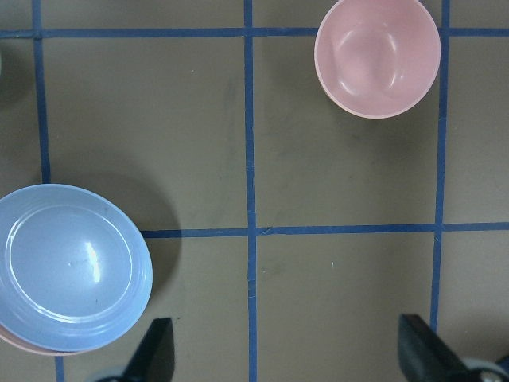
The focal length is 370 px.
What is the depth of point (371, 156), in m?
0.461
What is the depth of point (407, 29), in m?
0.420
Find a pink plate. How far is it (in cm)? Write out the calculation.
Position in the image: (377, 47)
Opposite edges: (315, 59), (439, 59)
Size in the image = 439 − 315 = 124 px
Real size ≈ 13.7 cm
Distance = focal length × real size / size in the image = 370 × 13.7 / 124 = 40.9 cm
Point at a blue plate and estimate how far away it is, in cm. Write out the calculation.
Position in the image: (76, 266)
Opposite edges: (75, 187), (75, 350)
Size in the image = 350 − 187 = 163 px
Real size ≈ 19.8 cm
Distance = focal length × real size / size in the image = 370 × 19.8 / 163 = 44.9 cm
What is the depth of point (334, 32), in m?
0.423
